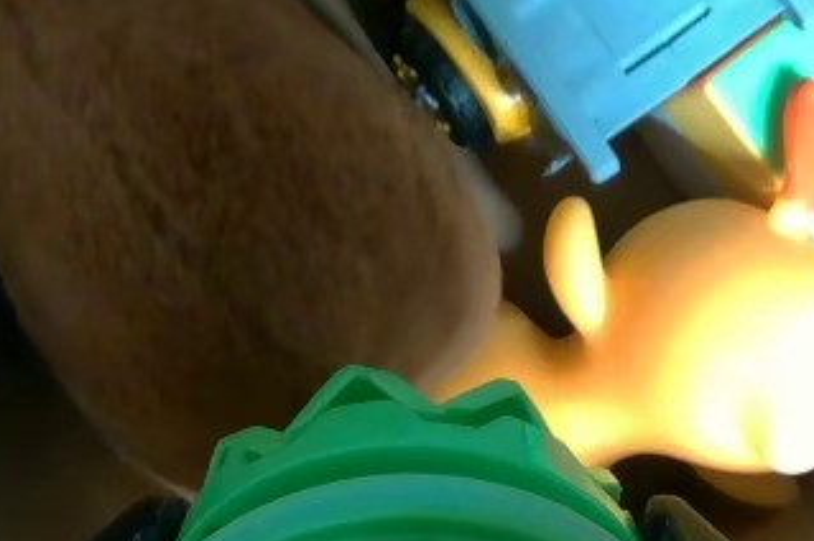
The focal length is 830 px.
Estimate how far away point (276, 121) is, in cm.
11.0
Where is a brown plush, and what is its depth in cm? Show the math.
Location: (202, 182)
Edge pixels: (18, 311), (332, 34)
Size in the image = √((332 − 18)² + (311 − 34)²) = 419 px
Real size ≈ 5.8 cm
Depth = focal length × real size ÷ size in the image = 830 × 5.8 ÷ 419 = 11.5 cm
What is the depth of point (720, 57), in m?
0.139
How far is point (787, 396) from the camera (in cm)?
13.5
